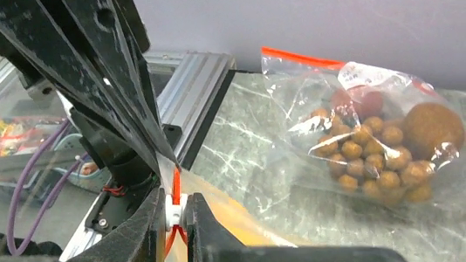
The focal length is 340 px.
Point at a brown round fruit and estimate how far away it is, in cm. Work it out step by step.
Position in the image: (352, 151)
Edges: (342, 145), (360, 156)
Size in pixels = √((360 - 342)² + (156 - 145)²) = 21 px
True size ≈ 2.2 cm
Distance = focal length · true size / size in pixels = 340 · 2.2 / 21 = 35.6 cm
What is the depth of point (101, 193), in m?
0.50
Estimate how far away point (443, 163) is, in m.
0.35
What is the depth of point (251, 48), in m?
0.61
